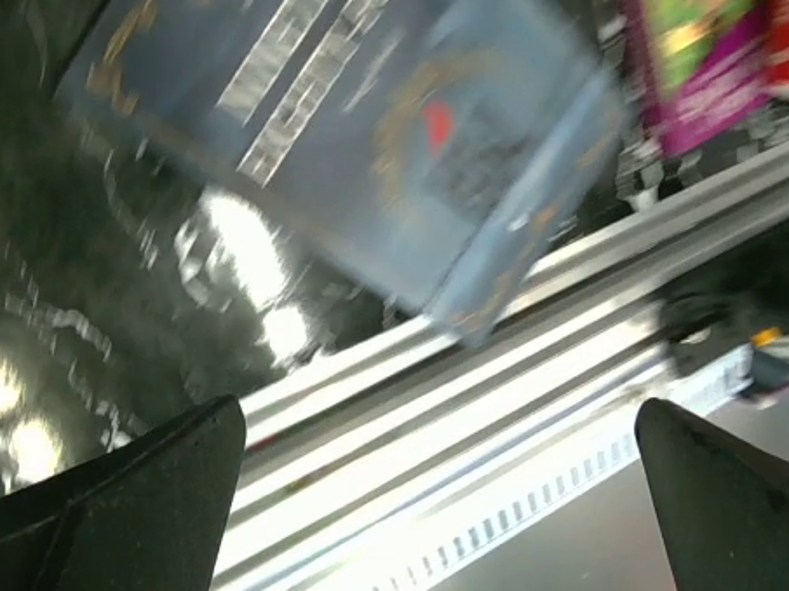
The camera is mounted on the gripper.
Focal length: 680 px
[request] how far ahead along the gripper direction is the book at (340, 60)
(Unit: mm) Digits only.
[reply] 169
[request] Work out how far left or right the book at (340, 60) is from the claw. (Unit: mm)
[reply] left by 44
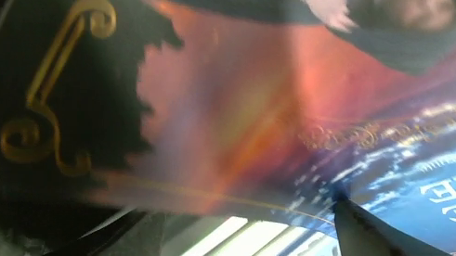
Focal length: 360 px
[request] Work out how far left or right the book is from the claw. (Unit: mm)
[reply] left by 35
